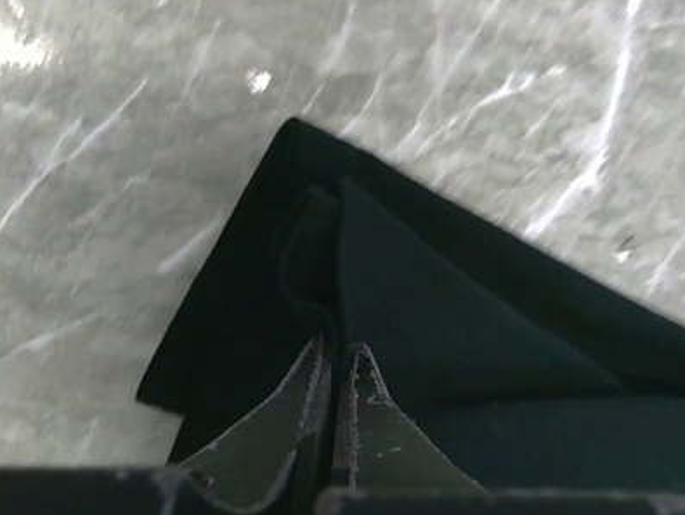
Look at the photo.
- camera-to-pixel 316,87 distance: 22.4 centimetres
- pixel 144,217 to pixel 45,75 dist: 4.8 centimetres
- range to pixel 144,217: 20.9 centimetres
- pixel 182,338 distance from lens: 22.0 centimetres
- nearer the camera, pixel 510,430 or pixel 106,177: pixel 106,177
